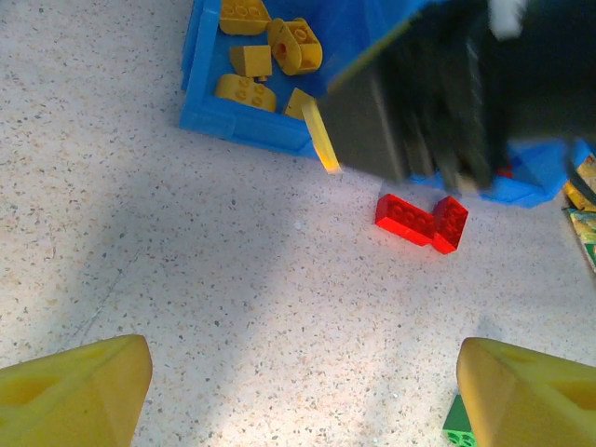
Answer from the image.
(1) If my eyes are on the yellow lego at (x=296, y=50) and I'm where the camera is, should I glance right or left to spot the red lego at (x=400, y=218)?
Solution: right
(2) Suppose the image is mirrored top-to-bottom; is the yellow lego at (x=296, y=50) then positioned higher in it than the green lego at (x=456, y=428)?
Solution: no
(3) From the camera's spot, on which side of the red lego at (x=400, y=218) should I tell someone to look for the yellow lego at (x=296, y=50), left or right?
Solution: left
